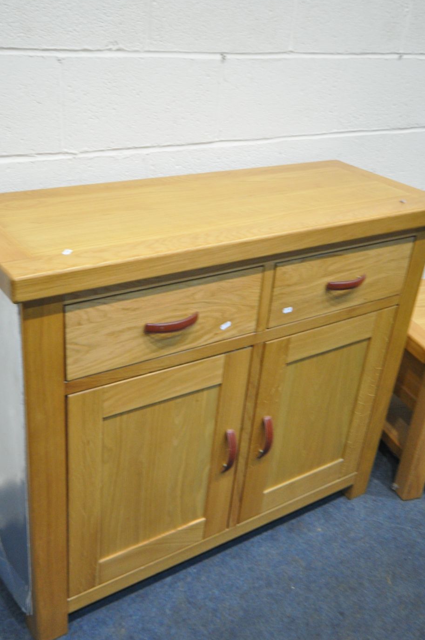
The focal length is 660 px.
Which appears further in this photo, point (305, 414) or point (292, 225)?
point (305, 414)

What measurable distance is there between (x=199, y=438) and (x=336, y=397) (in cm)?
40

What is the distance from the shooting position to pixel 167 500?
4.59 feet

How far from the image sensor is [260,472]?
154 centimetres

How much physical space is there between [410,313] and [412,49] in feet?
2.55

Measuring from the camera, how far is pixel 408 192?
5.14 feet

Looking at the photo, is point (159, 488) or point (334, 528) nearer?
point (159, 488)

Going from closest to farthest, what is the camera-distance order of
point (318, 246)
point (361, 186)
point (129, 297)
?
point (129, 297) → point (318, 246) → point (361, 186)

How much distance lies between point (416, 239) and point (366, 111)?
1.71 feet

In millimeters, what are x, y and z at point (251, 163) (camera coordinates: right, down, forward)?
(99, -397, 1677)

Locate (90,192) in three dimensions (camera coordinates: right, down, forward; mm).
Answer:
(-254, -265, 1362)

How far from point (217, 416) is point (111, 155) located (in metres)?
0.61

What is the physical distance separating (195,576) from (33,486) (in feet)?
1.93

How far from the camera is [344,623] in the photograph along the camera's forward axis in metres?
1.49

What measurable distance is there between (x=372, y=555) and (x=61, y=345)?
3.47ft

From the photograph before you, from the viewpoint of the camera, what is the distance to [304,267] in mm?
1337

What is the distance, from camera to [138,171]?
4.93 feet

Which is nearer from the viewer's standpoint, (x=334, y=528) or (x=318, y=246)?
(x=318, y=246)

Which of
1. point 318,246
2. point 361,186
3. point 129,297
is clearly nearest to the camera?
point 129,297

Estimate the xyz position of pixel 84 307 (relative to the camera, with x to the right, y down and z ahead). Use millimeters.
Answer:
(-209, -20, 1063)

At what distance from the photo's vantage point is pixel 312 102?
1.72 meters

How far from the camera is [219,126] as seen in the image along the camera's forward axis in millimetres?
1581

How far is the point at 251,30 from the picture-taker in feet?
5.03
